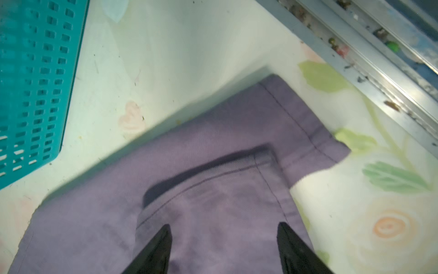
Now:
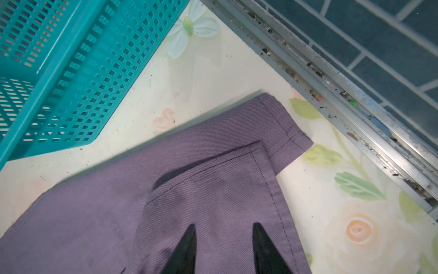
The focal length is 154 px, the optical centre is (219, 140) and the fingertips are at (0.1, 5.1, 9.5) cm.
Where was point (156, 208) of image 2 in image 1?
[148, 231]
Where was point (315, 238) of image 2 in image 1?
[332, 237]
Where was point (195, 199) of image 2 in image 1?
[193, 215]
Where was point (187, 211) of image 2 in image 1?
[186, 226]
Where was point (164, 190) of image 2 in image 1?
[154, 209]
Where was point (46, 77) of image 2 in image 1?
out of view
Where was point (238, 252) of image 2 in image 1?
[246, 261]
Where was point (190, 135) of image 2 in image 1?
[172, 142]
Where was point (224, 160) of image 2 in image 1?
[221, 172]
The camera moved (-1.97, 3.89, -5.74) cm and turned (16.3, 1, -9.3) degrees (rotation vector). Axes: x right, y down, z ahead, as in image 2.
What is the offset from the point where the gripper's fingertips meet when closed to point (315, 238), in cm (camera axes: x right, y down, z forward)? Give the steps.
Same point in image 1: (332, 237)
Lens distortion: small
Without the rotation = (332, 237) rotated by (-16.3, -1, 9.3) degrees = (335, 336)
Disparity in y = 336 − 238 = 98 px
Pixels from centre = 336 − 140 = 196 px
Depth = (focal length × move down − pixels from centre × move ahead) ÷ disparity = (154 × 3.89 − 196 × (-5.74)) ÷ 98 = (599.06 − (-1125.04)) ÷ 98 = 1724.1 ÷ 98 = 17.6 cm
Right of the camera ≈ 10.9 cm
Down from the camera ≈ 10.4 cm
Offset = (right, down, depth) − fingertips = (10.9, 10.4, 17.6) − (0.1, 5.1, 9.5) = (10.8, 5.3, 8.1) cm
Would the fingertips close on that exact spot? no
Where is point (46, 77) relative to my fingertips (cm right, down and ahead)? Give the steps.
Same point in image 1: out of view, so can't triangulate
Depth by eye ≈ 14.4 cm
Right of the camera ≈ -16.3 cm
Down from the camera ≈ -5.5 cm
Offset = (right, down, depth) − fingertips = (-16.3, -5.5, 14.4) − (0.1, 5.1, 9.5) = (-16.4, -10.6, 4.9) cm
Would the fingertips close on that exact spot? no
